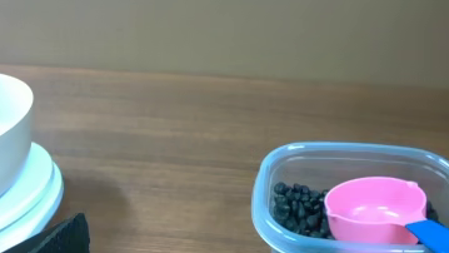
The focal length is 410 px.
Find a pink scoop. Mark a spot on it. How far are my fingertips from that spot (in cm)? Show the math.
Where the fingertips would meet: at (285, 240), depth ≈ 9.5 cm
Pink scoop: at (374, 204), depth ≈ 32.4 cm
Forward = object depth - fingertip depth = 32.4 - 9.5 = 22.9 cm
Right of the fingertips ≈ 7.1 cm
Down from the fingertips ≈ 5.6 cm
Total distance = sqrt(forward^2 + right^2 + down^2) = sqrt(22.9^2 + 7.1^2 + 5.6^2) = 24.6 cm
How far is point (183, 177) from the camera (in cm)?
40.7
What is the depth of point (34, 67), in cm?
62.9
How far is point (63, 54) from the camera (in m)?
0.628
